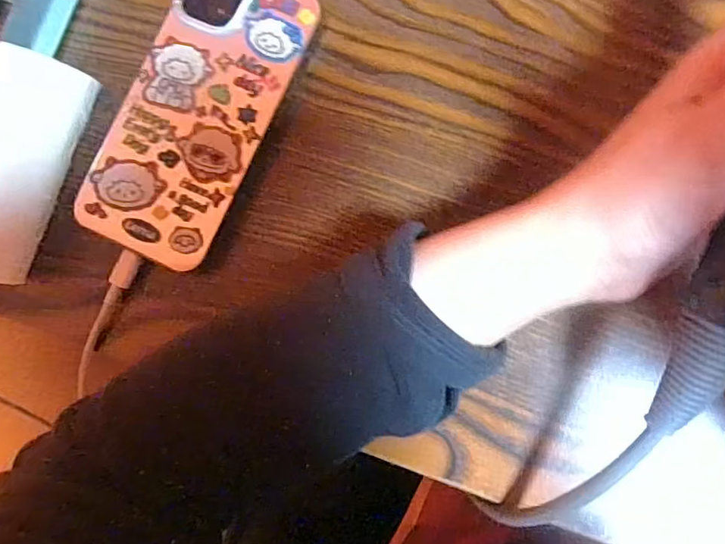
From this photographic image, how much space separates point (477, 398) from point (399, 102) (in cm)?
14.2

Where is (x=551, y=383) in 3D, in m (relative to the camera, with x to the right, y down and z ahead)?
(0.084, 0.050, 0.233)

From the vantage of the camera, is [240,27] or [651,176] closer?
[651,176]

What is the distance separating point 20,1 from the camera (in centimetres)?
27.9

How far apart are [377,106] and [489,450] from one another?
167 mm

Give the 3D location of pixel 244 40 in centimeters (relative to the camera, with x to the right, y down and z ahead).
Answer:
(-5.4, -11.0, 26.3)

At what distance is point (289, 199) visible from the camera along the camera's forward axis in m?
0.26

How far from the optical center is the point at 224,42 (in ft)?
0.87

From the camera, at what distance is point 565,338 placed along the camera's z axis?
23.2cm

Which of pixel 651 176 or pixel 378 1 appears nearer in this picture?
pixel 651 176

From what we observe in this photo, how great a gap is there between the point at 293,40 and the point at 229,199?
3.17 inches

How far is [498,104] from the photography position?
24.6 cm

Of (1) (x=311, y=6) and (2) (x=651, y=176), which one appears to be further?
(1) (x=311, y=6)

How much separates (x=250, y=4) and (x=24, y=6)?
109mm

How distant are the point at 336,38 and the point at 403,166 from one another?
71mm

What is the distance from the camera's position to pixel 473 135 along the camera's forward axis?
0.25 meters

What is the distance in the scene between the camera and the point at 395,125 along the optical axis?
0.838 ft

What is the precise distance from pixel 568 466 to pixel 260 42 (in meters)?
0.24

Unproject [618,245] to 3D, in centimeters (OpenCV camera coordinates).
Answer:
(7.8, -0.8, 15.5)

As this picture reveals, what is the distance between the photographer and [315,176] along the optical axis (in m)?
0.26

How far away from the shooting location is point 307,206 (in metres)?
0.26
